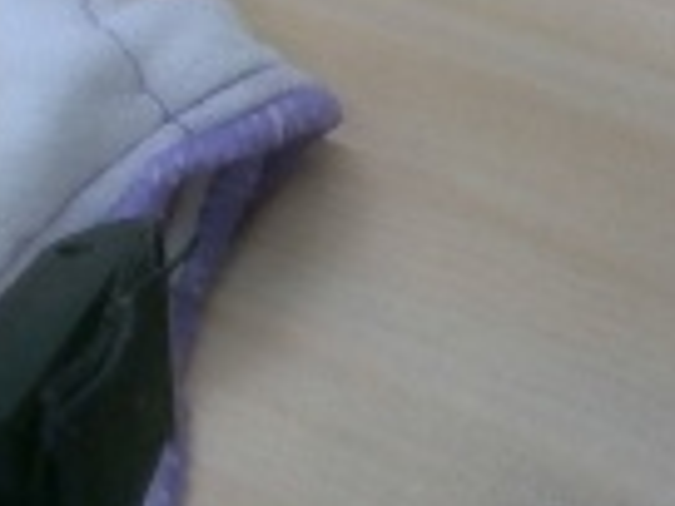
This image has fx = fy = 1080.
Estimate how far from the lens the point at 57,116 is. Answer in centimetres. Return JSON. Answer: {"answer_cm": 15.0}
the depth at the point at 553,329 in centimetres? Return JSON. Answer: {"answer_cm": 14.7}
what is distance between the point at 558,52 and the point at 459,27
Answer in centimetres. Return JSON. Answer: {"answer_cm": 1.7}
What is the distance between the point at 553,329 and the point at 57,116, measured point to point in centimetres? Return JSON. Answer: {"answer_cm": 7.4}
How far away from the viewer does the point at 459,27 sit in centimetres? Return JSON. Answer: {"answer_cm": 17.5}
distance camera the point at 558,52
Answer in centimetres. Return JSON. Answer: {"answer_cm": 16.9}
